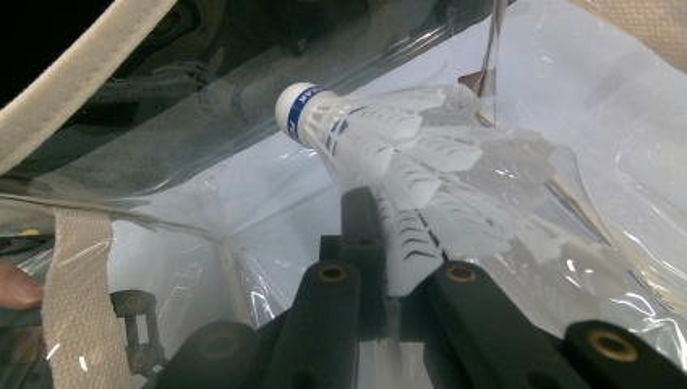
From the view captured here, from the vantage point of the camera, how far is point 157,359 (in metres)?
0.14

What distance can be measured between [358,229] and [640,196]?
0.25 m

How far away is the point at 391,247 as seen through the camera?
83 millimetres

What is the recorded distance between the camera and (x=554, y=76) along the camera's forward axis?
29.9 centimetres

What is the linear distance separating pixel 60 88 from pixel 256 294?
0.20 meters

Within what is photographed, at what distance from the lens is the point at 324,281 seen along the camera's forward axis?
6.8 cm

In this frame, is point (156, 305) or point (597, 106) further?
point (597, 106)

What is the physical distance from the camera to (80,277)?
124 millimetres

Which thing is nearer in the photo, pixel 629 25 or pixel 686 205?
pixel 629 25

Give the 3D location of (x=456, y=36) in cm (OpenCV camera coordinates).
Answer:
(11.2, -15.6, 34.6)

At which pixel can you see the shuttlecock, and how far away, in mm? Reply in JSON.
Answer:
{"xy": [389, 153], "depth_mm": 125}

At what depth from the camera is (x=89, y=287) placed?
12.7cm

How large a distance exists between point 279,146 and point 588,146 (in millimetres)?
251

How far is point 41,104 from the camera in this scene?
8.6 centimetres

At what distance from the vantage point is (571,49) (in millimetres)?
310

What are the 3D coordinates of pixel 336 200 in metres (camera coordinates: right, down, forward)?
(-0.005, 0.005, 0.285)

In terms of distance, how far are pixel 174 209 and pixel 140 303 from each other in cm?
19.1

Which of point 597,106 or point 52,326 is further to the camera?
point 597,106
